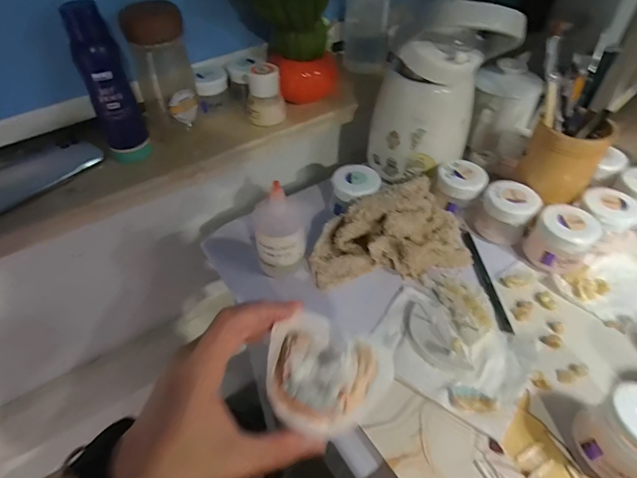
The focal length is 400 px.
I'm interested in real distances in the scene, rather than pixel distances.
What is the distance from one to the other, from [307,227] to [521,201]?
0.727 ft

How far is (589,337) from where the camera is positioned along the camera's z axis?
355 millimetres

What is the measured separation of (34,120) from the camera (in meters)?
0.445

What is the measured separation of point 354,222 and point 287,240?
77 millimetres

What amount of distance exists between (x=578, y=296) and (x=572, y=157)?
0.134m

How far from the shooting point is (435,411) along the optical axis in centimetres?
31.0

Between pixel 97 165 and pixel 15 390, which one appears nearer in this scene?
pixel 97 165

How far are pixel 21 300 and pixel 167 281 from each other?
0.185 m

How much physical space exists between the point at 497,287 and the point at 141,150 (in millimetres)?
412

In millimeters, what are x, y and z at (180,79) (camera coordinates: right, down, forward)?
(-164, -188, 464)

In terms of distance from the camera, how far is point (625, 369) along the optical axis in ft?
1.101

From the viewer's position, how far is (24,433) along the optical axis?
0.563m

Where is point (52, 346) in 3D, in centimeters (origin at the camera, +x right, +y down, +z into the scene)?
(-38.2, 15.5, 55.3)

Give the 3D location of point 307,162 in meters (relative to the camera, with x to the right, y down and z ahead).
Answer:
(-0.019, -0.120, 0.627)

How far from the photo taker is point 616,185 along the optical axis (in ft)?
1.487

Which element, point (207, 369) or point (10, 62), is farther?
point (10, 62)

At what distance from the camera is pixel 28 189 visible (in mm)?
421

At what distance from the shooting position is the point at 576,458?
0.289 metres

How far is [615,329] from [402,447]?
223mm

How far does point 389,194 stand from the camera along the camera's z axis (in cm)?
41.8

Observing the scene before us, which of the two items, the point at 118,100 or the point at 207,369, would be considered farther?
the point at 118,100

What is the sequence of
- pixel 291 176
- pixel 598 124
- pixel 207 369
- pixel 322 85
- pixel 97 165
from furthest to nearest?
pixel 291 176
pixel 322 85
pixel 97 165
pixel 598 124
pixel 207 369

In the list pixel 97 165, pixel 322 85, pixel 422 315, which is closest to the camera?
pixel 422 315
